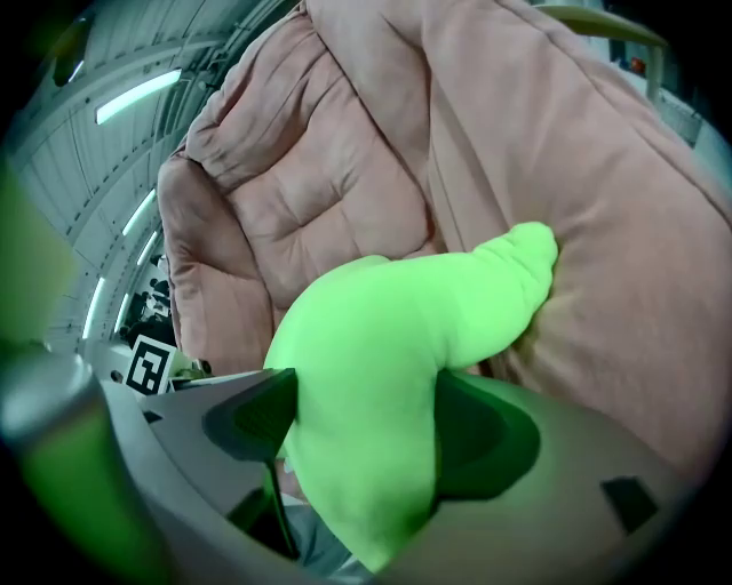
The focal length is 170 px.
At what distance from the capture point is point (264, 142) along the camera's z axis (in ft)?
0.73

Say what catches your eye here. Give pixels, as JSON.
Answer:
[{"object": "pillow", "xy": [390, 333]}]

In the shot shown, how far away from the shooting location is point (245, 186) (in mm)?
279
